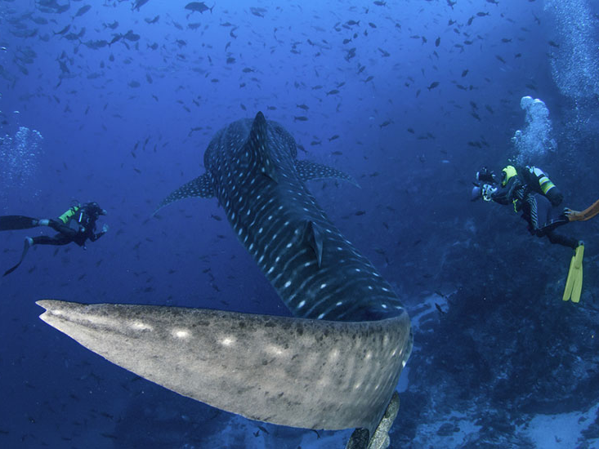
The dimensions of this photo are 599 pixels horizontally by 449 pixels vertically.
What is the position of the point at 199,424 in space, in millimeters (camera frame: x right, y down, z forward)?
(-4077, 8147, 15441)

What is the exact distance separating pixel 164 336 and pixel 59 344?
29.2 metres

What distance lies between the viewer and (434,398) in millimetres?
12199

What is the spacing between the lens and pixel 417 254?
1763 centimetres

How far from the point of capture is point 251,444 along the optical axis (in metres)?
14.4

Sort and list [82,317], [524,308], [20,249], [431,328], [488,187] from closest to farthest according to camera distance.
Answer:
[82,317]
[488,187]
[524,308]
[431,328]
[20,249]

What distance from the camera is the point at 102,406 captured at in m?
20.1

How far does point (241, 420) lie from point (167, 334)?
53.8 feet

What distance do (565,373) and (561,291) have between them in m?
2.18

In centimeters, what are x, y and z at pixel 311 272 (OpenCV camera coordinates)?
(10, 42, 333)

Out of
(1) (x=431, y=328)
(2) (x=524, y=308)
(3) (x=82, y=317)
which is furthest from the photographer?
(1) (x=431, y=328)

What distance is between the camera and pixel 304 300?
3203 millimetres

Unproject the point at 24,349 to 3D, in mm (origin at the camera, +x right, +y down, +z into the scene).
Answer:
(-18694, 8505, 25377)

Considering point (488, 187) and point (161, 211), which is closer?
point (488, 187)

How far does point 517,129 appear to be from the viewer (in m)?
21.2

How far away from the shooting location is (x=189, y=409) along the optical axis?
1597 centimetres

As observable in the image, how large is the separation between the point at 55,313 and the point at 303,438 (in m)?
14.5

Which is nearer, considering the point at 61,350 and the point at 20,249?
the point at 61,350

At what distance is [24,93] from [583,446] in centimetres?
7820

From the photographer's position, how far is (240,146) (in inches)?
252

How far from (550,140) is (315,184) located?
47.1ft

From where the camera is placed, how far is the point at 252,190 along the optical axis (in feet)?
16.1
